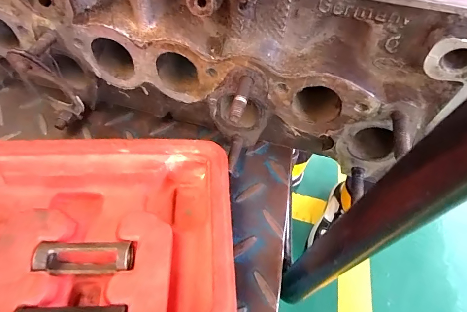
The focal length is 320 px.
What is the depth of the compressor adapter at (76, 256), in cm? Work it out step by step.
Opposite edges: (32, 258), (134, 258)
Physical size ≈ 5.5 cm
Size in the image = 134 - 32 = 102 px
Depth = focal length × physical size / size in the image = 320 × 5.5 / 102 = 17.3 cm
